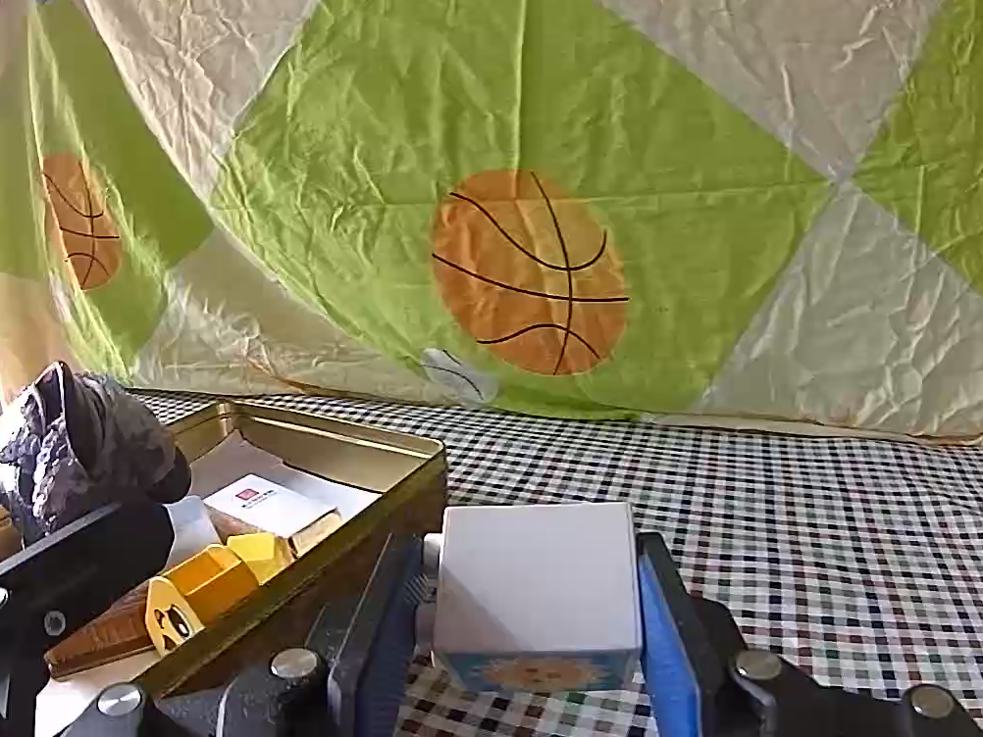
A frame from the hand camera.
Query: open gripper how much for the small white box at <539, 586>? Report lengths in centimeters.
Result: 3.7
